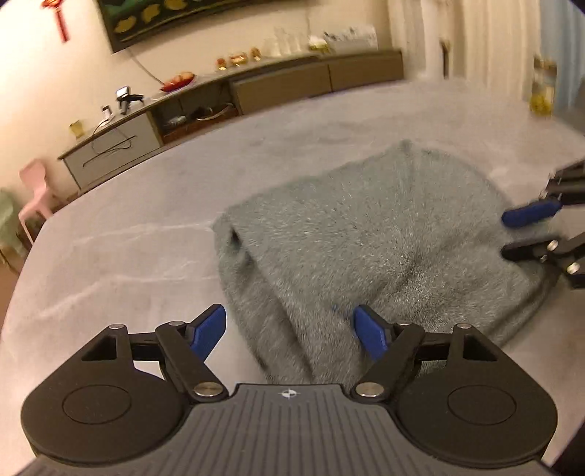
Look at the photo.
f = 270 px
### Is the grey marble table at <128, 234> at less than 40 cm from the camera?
Yes

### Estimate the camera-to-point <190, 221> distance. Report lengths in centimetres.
~30.5 cm

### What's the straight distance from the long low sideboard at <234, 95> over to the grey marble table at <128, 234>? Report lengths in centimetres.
~134.4 cm

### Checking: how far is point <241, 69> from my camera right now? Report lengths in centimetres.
~135.0 cm

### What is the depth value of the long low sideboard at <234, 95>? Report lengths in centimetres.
~135.4 cm

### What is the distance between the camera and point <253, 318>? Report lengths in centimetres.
~17.1 cm

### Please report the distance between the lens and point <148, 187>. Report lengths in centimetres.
~39.0 cm

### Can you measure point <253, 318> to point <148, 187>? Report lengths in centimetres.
~33.1 cm

